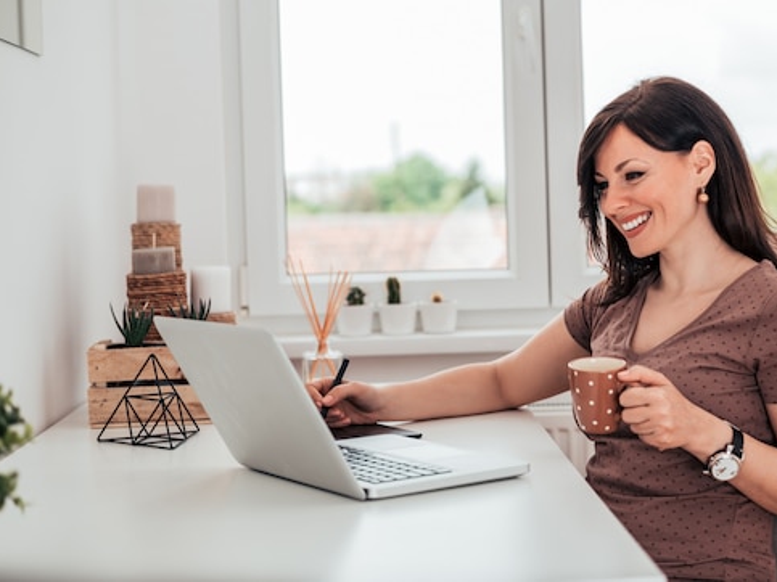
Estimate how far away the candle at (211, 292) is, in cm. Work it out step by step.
Opposite edges: (211, 265), (211, 313)
Actual size ≈ 8.5 cm
Apparent size = 313 − 265 = 48 px
Focal length ≈ 1170 px
Distance from the camera = focal length × actual size ÷ apparent size = 1170 × 8.5 ÷ 48 = 207.2 cm
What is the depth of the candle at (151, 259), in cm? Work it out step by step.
Opposite edges: (131, 262), (176, 259)
Actual size ≈ 7.6 cm
Apparent size = √((176 − 131)² + (262 − 259)²) = 45 px
Distance from the camera = focal length × actual size ÷ apparent size = 1170 × 7.6 ÷ 45 = 197.6 cm
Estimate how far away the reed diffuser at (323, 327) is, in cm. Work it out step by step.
Opposite edges: (298, 259), (316, 380)
Actual size ≈ 25.0 cm
Apparent size = √((316 − 298)² + (380 − 259)²) = 122 px
Distance from the camera = focal length × actual size ÷ apparent size = 1170 × 25.0 ÷ 122 = 239.8 cm
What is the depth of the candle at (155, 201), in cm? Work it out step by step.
Opposite edges: (136, 204), (175, 204)
Actual size ≈ 6.9 cm
Apparent size = 175 − 136 = 39 px
Distance from the camera = focal length × actual size ÷ apparent size = 1170 × 6.9 ÷ 39 = 207.0 cm
